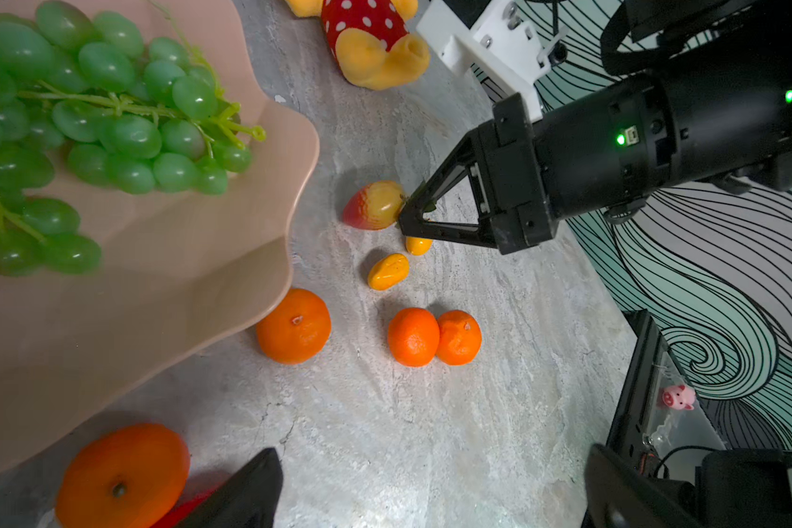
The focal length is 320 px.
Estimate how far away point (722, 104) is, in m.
0.132
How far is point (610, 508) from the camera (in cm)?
8.1
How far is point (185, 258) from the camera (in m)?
0.172
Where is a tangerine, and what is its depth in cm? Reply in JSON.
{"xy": [121, 481], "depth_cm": 12.8}
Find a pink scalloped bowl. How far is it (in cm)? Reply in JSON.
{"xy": [184, 281], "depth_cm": 16.5}
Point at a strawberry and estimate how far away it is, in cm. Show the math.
Pixel: (373, 205)
Edges: (363, 229), (385, 180)
Apparent size = sqrt((385 - 363)**2 + (229 - 180)**2) = 54 px
True size ~ 3.7 cm
Depth = focal length * true size / apparent size = 320 * 3.7 / 54 = 21.9 cm
